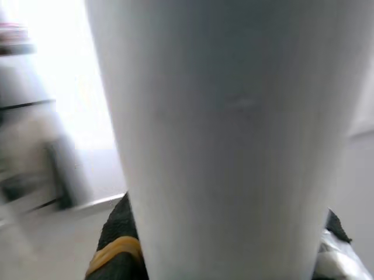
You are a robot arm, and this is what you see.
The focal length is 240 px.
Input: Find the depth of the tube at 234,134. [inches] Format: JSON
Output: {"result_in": 2.3}
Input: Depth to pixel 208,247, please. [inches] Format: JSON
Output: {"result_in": 2.7}
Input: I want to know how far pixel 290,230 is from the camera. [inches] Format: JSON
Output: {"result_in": 2.7}
